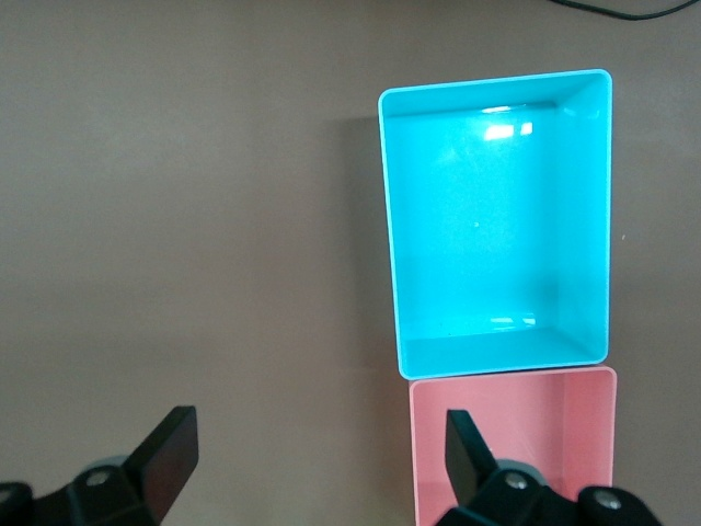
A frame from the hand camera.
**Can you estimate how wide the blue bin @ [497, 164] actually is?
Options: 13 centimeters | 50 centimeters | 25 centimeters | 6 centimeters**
25 centimeters

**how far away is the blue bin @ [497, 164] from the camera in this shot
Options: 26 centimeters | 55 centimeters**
55 centimeters

